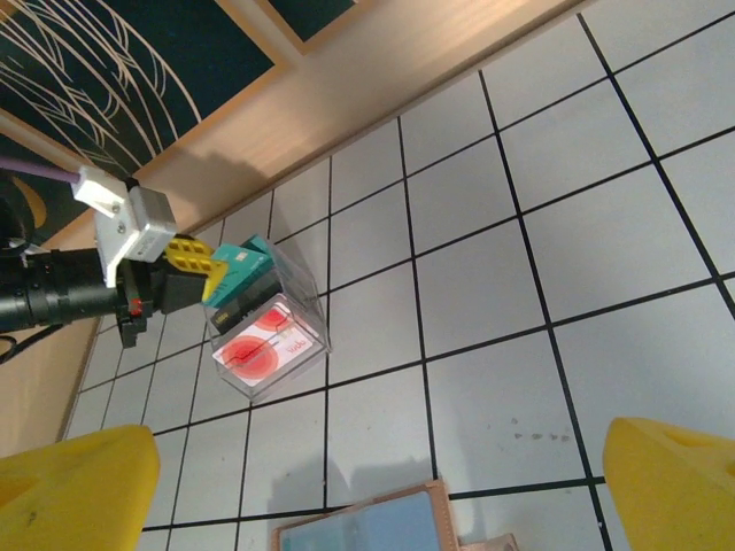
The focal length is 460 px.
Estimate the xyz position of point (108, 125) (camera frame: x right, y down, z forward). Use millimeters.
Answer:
(-329, -197, 572)

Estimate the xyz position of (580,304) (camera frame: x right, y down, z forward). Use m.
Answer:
(0.145, 0.017, 0.308)

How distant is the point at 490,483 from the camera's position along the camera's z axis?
29.2 centimetres

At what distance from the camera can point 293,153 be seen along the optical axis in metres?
0.612

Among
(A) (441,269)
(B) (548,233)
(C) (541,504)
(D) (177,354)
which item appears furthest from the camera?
(D) (177,354)

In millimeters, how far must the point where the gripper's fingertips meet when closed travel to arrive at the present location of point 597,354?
243

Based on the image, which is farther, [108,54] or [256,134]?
[256,134]

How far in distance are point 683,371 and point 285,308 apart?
30.0 cm

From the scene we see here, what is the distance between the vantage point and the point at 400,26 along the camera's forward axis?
47.3cm

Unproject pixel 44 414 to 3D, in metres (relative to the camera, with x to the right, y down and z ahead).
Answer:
(-0.525, 0.219, 0.729)

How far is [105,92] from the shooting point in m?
0.532

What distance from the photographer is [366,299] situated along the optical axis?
42.7 cm

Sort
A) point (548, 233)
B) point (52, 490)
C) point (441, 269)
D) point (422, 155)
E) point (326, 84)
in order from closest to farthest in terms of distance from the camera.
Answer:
point (52, 490) → point (548, 233) → point (441, 269) → point (422, 155) → point (326, 84)

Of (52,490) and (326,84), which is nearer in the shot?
(52,490)

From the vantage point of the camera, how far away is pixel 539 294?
328 mm

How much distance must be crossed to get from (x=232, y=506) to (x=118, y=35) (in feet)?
1.617

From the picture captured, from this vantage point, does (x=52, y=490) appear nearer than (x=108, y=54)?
Yes

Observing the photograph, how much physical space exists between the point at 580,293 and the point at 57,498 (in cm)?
31.2

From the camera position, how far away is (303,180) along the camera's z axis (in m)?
0.579

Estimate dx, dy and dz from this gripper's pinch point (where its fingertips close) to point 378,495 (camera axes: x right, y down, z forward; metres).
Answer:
(0.006, 0.125, 0.241)

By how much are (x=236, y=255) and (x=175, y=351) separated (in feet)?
0.766

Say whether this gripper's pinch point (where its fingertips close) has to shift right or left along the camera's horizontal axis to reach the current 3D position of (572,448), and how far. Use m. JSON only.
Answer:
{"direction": "right", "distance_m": 0.123}

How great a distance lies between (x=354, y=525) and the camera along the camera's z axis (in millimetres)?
325

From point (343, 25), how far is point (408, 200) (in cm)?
19.9

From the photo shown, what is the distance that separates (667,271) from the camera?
0.284m

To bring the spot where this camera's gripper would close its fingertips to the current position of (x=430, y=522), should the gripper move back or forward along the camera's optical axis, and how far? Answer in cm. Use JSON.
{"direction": "forward", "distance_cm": 20.4}

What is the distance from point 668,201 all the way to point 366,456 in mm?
284
